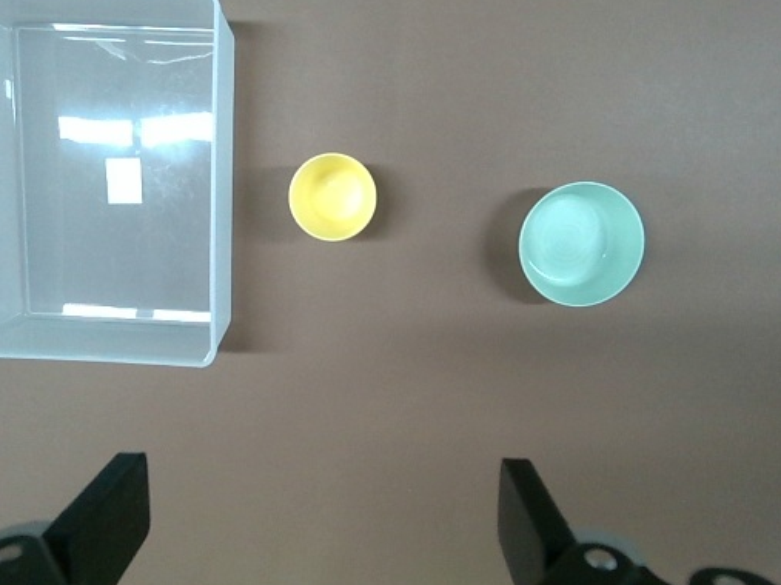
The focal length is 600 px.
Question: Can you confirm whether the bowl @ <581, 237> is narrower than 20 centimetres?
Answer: yes

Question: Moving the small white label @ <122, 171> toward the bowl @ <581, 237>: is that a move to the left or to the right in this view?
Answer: right

